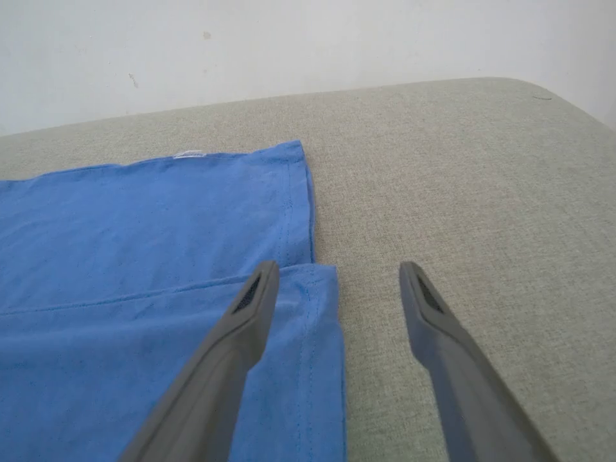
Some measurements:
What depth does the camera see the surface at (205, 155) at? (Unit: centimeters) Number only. 26.6
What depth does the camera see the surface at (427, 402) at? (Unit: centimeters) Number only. 13.4
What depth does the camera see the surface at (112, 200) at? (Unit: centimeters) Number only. 23.6
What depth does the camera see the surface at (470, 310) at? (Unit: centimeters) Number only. 15.7
